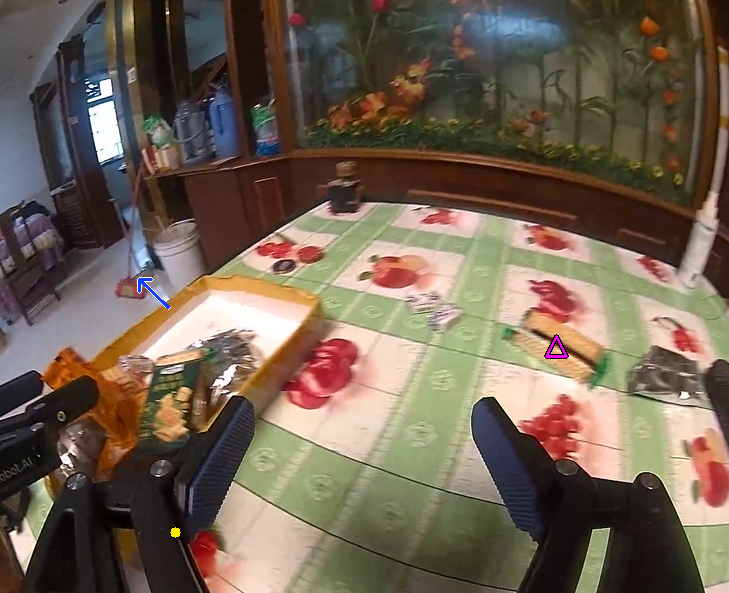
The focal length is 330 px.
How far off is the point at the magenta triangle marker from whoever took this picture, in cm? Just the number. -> 26.3
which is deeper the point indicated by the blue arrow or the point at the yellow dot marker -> point indicated by the blue arrow
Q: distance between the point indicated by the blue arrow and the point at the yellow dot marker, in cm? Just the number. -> 250.7
